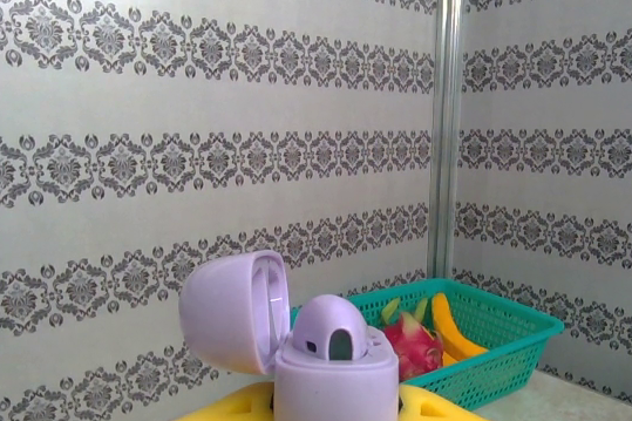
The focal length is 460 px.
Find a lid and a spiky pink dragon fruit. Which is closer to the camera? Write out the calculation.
Lid: pixel (235, 306), depth ≈ 7.4 cm
Spiky pink dragon fruit: pixel (419, 350), depth ≈ 61.1 cm
Compare the depths: 7.4 < 61.1
Closer to the camera: lid
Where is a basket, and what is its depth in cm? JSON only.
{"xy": [512, 330], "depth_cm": 70.7}
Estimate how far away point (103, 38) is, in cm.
48.6
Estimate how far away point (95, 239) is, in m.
0.515
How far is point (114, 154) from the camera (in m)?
0.513
